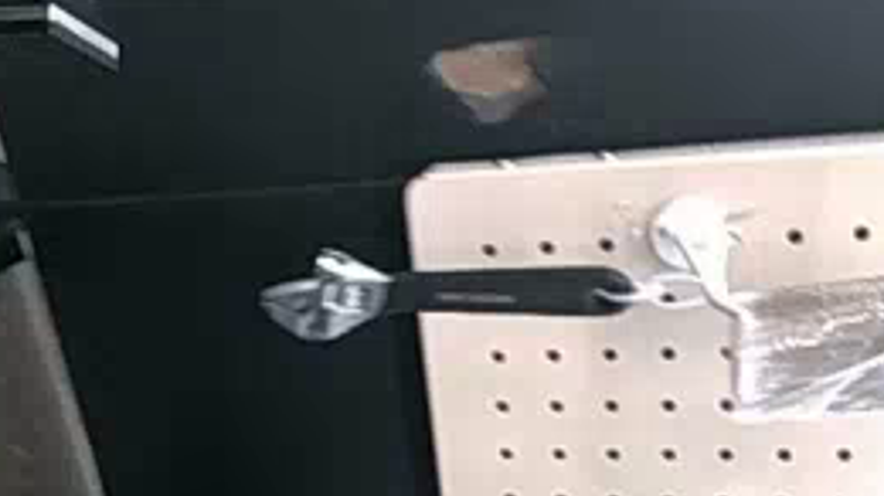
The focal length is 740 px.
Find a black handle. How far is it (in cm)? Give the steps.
Position in the image: (559, 290)
Opposite edges: (392, 292), (630, 292)
Span in the image = 630 − 392 = 238 px
Physical span ≈ 9.4 cm
Distance from the camera = focal length × physical span ÷ span in the image = 740 × 9.4 ÷ 238 = 29.2 cm
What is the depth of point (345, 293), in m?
0.297
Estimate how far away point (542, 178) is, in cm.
35.7
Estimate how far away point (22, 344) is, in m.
0.467
